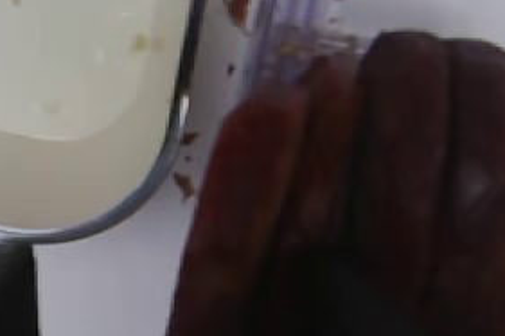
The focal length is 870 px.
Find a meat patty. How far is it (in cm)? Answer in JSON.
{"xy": [259, 142], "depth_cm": 11.8}
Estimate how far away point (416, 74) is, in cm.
12.3
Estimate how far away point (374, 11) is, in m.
0.167
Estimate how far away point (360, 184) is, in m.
0.120
